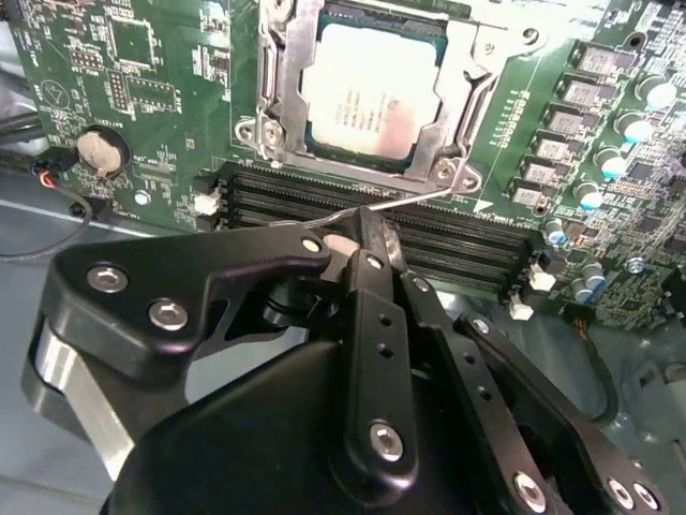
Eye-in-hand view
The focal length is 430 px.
Query: how far away is the point at 237,422 from the camera in this shot
(Unit: cm) Answer in a sentence.
Result: It's roughly 6.3 centimetres from the lens.
Query: What's the as-the-crow-flies distance from the thin metal lever at 397,202 to the round silver battery at 99,150 in cm? Tell me briefly.
Result: Approximately 13.5 centimetres.
Query: Can you estimate how far the green board at 150,118 is from the point at 506,221 in cm? Tell me briefly.
Result: Best guess: 16.0 centimetres.
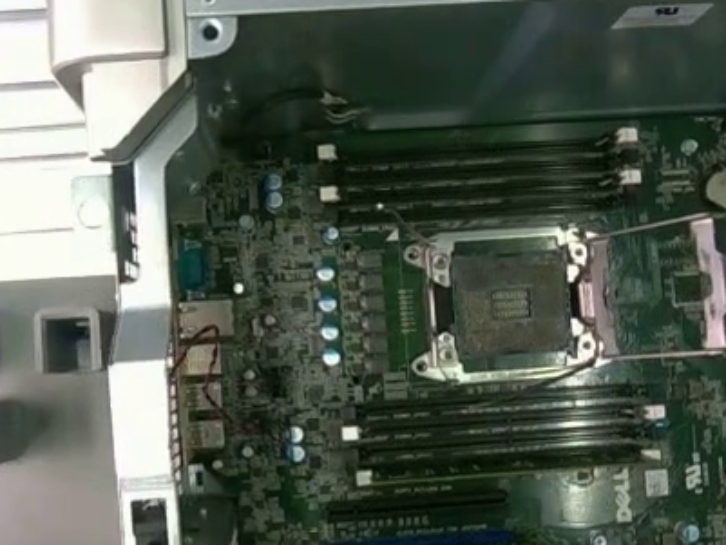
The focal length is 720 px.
Query: how far away is the point at 587,422 from the camera in this shot
(Unit: cm) Answer in a sentence.
Result: It's roughly 36.2 centimetres from the lens.
Query: What's the as-the-crow-flies distance from the point at 587,422 to the point at 515,86 in cm? Tell me briefly.
Result: Approximately 16.7 centimetres.
Query: Can you estimate how far the point at 330,402 is from the point at 232,480 in cm? Tell me briefly.
Result: Best guess: 6.2 centimetres.
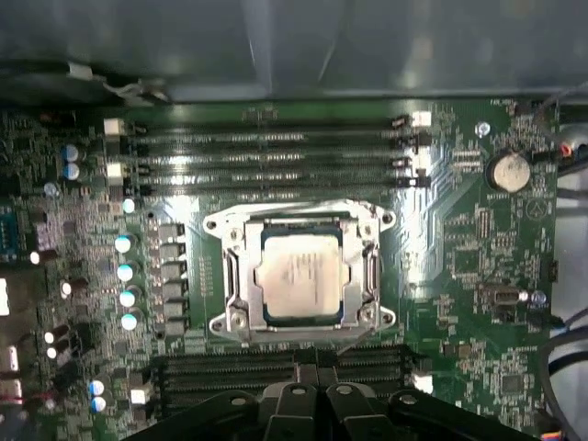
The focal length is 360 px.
Query: how far away is the point at 438,231 from the camera in this shot
(Unit: cm) Answer in a sentence.
Result: It's roughly 20.2 centimetres from the lens.
Query: What's the as-the-crow-flies distance from the point at 352,266 to the cpu at 299,275 in cm? Tell me briefly.
Result: Approximately 2.9 centimetres.
Query: Can you estimate how far the point at 497,259 is from the green motherboard at 459,266 in cm? Tell me briefly.
Result: Best guess: 2.2 centimetres.
